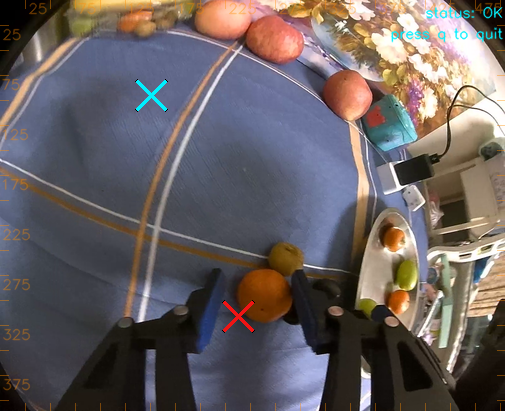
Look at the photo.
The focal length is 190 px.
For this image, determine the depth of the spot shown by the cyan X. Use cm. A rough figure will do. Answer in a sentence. The camera sees the spot shown by the cyan X at a depth of 12 cm.
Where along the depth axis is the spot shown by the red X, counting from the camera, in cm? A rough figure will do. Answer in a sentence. From the viewpoint of this photo, the spot shown by the red X is 13 cm away.
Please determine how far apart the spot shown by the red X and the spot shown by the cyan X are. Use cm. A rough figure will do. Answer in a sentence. The direct distance between the spot shown by the red X and the spot shown by the cyan X works out to 19 cm.
